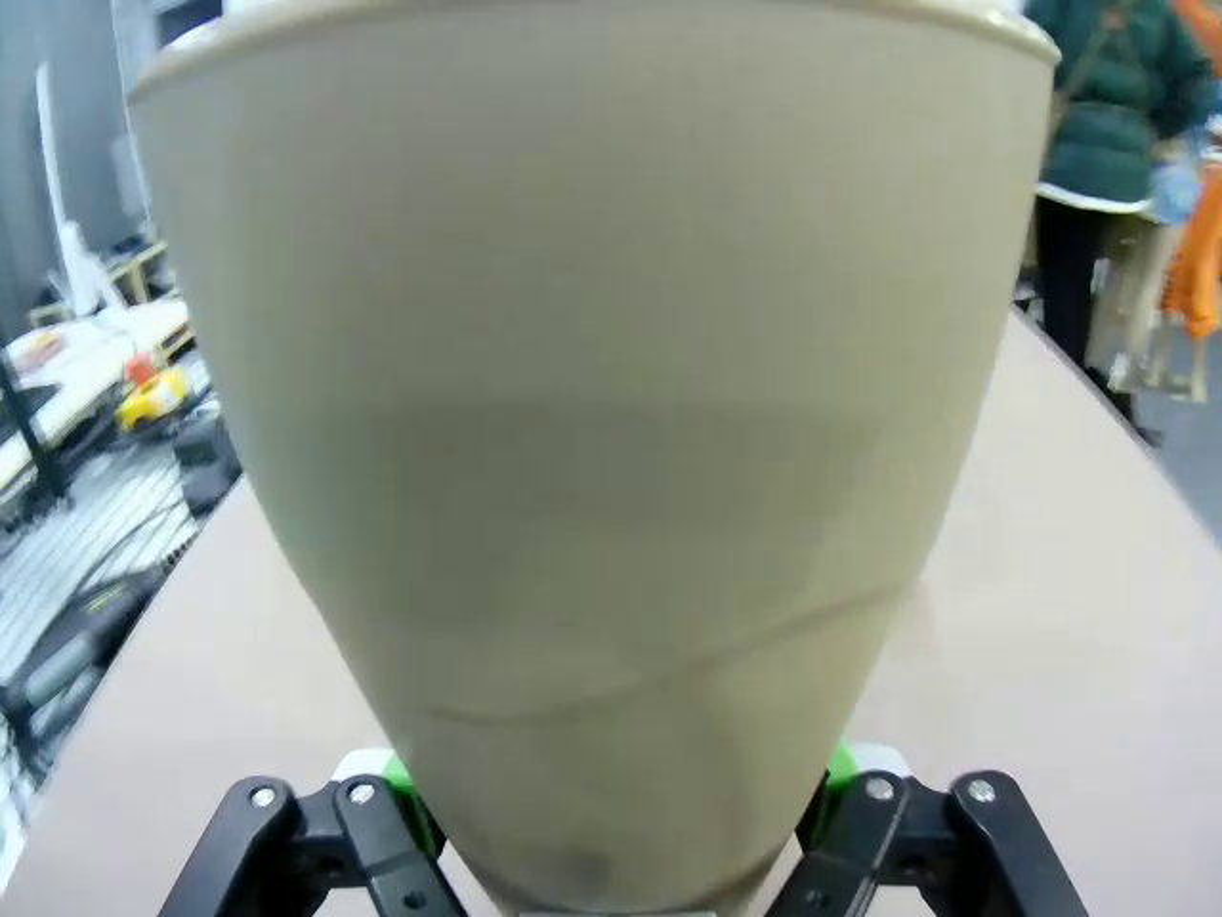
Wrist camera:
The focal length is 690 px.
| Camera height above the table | 22.5 cm |
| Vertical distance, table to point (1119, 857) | 0.0 cm |
